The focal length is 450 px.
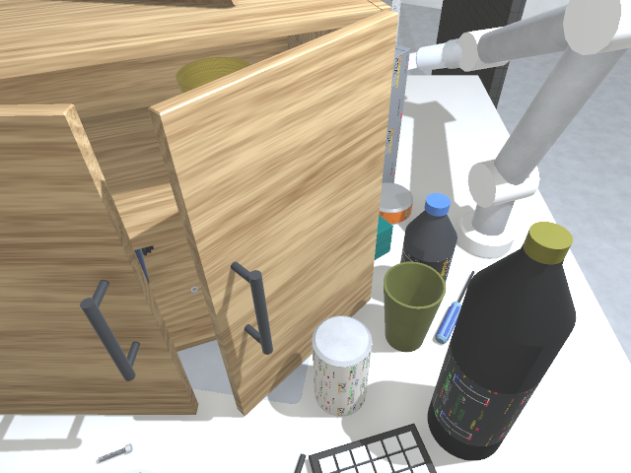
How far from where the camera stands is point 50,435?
0.547 meters

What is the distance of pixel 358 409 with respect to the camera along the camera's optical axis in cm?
55.6

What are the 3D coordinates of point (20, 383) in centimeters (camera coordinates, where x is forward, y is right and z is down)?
(51.0, -33.3, 16.6)

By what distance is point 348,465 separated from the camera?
498mm

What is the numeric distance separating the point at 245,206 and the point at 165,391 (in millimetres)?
274

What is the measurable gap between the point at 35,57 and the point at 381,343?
0.506 metres

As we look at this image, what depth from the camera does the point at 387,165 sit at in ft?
2.761

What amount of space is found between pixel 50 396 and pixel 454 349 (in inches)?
18.11

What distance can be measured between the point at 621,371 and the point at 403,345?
0.931ft

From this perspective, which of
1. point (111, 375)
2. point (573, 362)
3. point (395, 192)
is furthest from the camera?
point (395, 192)

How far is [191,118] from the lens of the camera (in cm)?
29.5

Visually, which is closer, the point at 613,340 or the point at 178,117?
the point at 178,117

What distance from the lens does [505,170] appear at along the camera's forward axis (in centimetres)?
64.1

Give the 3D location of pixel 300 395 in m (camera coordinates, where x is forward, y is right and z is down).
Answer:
(0.576, -0.019, 0.203)

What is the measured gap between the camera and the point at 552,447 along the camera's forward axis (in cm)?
52.4

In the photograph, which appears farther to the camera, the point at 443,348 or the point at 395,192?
the point at 395,192

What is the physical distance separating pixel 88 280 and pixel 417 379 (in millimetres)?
413

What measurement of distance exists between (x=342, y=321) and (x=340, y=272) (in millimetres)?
75

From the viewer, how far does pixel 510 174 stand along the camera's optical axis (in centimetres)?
64.0

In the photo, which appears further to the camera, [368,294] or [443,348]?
[368,294]

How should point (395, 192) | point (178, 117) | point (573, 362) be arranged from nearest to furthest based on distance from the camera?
point (178, 117) → point (573, 362) → point (395, 192)

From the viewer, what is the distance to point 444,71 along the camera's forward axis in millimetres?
1955

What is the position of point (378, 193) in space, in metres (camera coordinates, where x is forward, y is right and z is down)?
(0.540, 0.075, -0.051)
